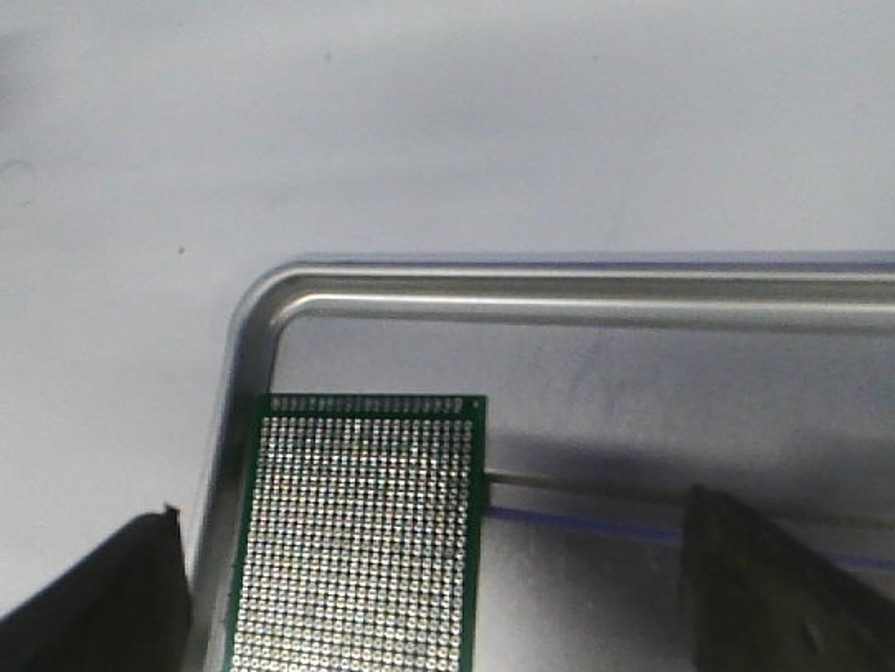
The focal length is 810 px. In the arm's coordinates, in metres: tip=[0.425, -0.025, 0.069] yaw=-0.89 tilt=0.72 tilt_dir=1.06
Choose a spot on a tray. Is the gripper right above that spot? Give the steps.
Tray: pixel (788, 388)
Where the gripper would land: (530, 571)
Offset right in the picture ≈ 0.055 m
Offset up in the picture ≈ 0.034 m
Picture right, in the arm's axes = (cos(yaw), sin(yaw)) = (cos(-0.89), sin(-0.89)) = (0.629, -0.777)
Picture up, in the arm's axes = (-sin(yaw), cos(yaw)) = (0.777, 0.629)
Move = offset right * picture right + offset up * picture up = 0.055 * (0.629, -0.777) + 0.034 * (0.777, 0.629) = (0.061, -0.021) m
Goal = tip + move = (0.425, -0.025) + (0.061, -0.021) = (0.486, -0.046) m
Length of the move = sqrt(0.061^2 + (-0.021)^2) = 0.065 m
Lined up (within 0.02 m)? 0.065 >= 0.02, so no
